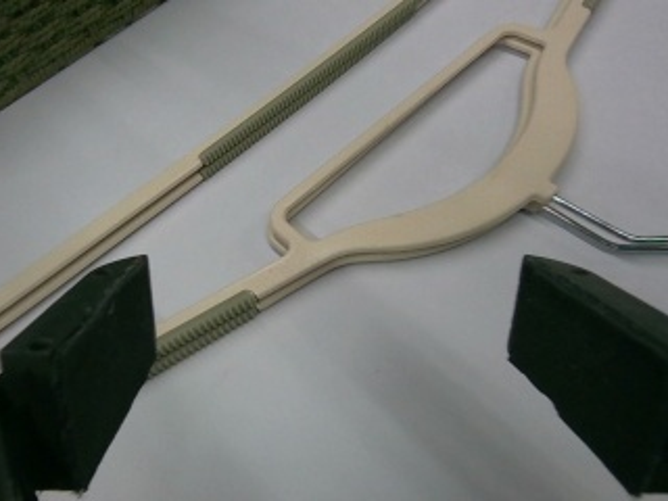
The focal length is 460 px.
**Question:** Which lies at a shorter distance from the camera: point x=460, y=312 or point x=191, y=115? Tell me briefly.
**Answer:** Point x=460, y=312, I think.

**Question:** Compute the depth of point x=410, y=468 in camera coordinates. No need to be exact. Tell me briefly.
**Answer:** Maybe 13 cm.

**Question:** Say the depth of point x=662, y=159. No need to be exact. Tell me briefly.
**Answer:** 18 cm from the camera.

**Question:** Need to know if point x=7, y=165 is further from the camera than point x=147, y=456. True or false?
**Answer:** True.

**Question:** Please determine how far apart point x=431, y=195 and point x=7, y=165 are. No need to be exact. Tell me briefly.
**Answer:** Close to 23 cm.

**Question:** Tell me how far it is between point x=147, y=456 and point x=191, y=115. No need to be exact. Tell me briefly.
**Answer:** roughly 17 cm

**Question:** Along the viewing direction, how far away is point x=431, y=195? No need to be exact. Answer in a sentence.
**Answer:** The camera is 18 cm from point x=431, y=195.

